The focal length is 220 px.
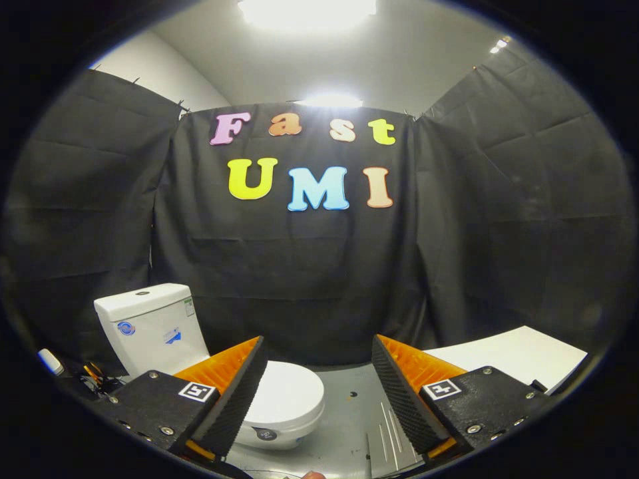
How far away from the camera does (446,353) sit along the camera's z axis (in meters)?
0.398

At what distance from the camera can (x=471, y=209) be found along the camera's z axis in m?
0.827

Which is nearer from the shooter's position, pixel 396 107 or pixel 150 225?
pixel 150 225

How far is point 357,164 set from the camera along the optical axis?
131.7 centimetres

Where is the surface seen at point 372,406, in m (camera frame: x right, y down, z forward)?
(0.237, 0.865, 0.683)

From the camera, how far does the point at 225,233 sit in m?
1.216

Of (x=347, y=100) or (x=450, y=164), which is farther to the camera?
(x=347, y=100)

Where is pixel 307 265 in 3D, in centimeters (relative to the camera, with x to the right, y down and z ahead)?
(-6.9, 16.4, 121.2)

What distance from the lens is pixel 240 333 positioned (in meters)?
1.129

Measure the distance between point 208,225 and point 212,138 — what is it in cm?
78.6

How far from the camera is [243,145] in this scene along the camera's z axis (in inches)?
52.63

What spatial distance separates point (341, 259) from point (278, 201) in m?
0.542

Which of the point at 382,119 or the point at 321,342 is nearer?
the point at 321,342

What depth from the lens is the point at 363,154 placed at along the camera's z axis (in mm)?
1332

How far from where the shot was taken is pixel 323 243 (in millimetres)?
1233

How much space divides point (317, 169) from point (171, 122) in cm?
129.5

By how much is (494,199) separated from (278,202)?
1.143 meters

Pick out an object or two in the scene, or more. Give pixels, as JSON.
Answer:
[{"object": "grey floor", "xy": [351, 426]}, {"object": "small white toilet", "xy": [284, 402]}]
